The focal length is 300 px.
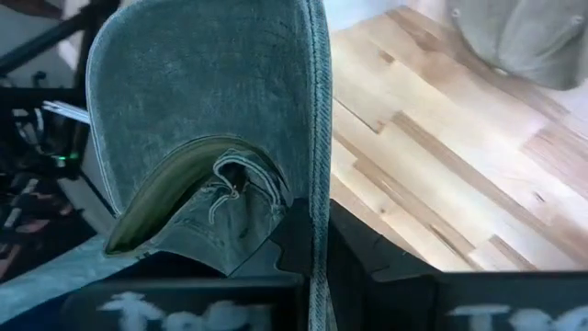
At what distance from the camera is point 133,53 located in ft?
0.585

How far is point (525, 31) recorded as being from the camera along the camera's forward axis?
292 millimetres

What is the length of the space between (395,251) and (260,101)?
129 millimetres

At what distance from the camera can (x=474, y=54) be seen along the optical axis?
0.329 meters

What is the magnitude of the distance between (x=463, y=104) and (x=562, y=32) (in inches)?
4.01

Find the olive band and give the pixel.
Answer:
(185, 175)

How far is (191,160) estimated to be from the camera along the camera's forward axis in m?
0.184

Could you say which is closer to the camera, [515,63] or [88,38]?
[515,63]

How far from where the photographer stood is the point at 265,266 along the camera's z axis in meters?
0.062

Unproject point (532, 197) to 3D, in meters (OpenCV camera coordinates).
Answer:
(0.268, 0.036, 0.330)

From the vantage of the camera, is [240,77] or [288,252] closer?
[288,252]

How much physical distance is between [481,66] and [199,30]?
30.9cm

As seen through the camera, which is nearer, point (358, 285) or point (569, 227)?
point (358, 285)

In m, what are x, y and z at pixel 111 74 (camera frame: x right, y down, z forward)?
(-0.110, -0.055, 0.181)

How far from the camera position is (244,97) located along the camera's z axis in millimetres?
180

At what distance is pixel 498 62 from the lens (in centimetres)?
30.8

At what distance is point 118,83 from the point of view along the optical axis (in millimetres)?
184

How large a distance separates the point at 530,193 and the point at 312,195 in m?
0.352
